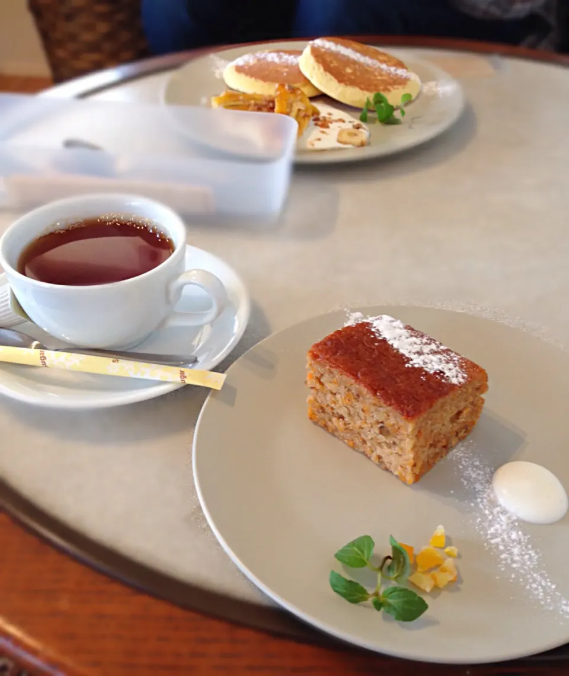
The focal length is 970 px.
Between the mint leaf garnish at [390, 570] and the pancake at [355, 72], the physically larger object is the pancake.
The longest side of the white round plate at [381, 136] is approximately 22.4 cm.
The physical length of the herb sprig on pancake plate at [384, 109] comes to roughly 4.0 cm.
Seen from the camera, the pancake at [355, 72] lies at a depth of 74.8 cm.
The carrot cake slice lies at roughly 47.0 cm from the camera.
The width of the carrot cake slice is 6.6 cm.
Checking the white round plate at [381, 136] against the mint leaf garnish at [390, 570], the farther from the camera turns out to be the white round plate.
